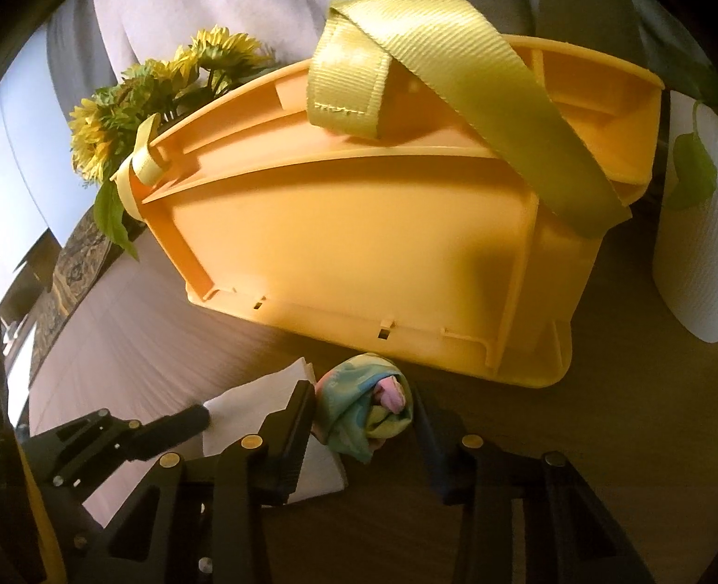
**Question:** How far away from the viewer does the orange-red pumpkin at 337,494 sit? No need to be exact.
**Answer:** Not visible.

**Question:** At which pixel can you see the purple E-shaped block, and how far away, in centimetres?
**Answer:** No purple E-shaped block visible.

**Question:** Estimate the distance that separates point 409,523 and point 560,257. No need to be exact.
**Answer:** Roughly 12 centimetres.

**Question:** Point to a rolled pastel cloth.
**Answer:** 366,419

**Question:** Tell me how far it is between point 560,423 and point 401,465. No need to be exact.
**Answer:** Roughly 8 centimetres.

